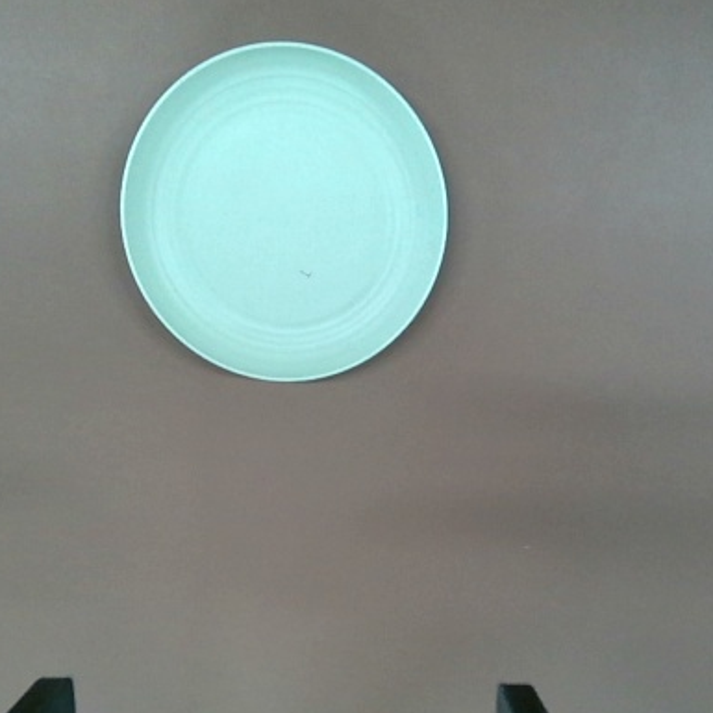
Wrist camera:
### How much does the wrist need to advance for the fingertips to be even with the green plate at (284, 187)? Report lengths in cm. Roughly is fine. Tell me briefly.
The green plate: 37 cm.

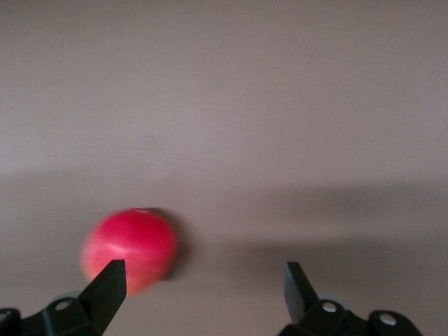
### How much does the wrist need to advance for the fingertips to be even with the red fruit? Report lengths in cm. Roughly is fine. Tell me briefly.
The red fruit: 7 cm.

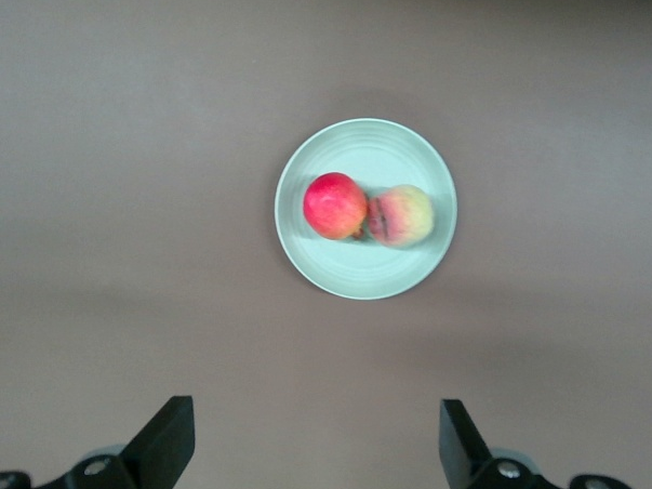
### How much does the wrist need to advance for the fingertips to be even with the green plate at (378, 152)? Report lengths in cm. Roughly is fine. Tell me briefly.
The green plate: 39 cm.

